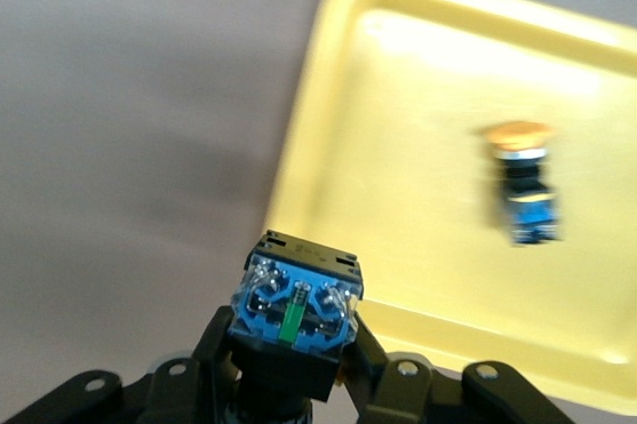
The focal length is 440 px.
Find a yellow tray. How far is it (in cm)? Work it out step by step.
Position in the image: (424, 60)
Opposite edges: (456, 369), (551, 8)
Size in pixels = sqrt((551 - 456)**2 + (369 - 8)**2) = 373 px
Physical size ~ 25.8 cm
Distance from the camera = focal length * physical size / size in pixels = 440 * 25.8 / 373 = 30.4 cm
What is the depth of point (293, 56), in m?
0.31
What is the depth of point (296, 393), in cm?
12.7
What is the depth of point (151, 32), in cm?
31.3
